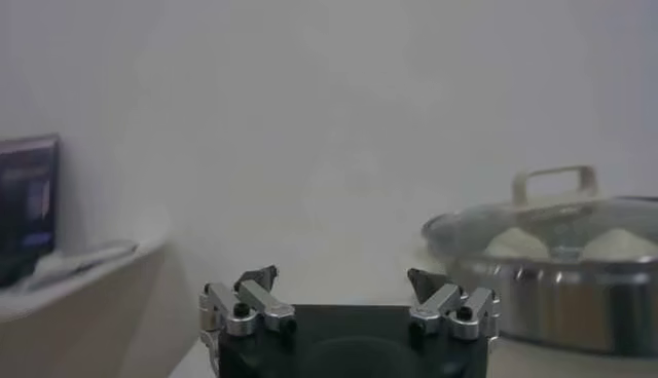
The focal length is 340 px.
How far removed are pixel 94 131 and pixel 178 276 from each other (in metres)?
0.370

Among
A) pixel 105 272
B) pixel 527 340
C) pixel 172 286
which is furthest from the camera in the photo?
pixel 172 286

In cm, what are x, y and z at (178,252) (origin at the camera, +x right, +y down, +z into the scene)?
(-33.6, 13.7, 74.4)

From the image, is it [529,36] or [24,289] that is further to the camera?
[529,36]

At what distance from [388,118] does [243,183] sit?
33.2 cm

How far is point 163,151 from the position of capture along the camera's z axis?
0.731 meters

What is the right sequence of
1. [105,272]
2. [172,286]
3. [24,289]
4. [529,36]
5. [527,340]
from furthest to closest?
[172,286], [529,36], [105,272], [24,289], [527,340]

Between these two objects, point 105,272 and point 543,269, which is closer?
point 543,269

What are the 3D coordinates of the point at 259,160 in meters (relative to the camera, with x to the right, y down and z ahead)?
(-0.150, -0.062, 0.715)

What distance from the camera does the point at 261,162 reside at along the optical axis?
71.5 centimetres

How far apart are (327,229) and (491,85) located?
0.437m

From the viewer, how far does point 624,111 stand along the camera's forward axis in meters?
0.643

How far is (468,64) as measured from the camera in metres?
0.663

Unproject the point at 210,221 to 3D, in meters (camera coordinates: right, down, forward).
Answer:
(-0.261, 0.068, 0.733)

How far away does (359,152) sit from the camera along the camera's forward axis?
0.696 metres

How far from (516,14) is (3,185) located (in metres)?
1.118

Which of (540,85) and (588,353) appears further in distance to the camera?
(540,85)

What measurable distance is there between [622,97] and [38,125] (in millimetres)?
1217

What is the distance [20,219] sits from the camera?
27.94 inches

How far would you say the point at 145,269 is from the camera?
2.467 feet

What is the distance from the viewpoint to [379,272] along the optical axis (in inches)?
27.99

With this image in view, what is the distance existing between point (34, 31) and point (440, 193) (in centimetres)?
94.5

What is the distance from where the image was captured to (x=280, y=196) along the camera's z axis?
0.717 meters
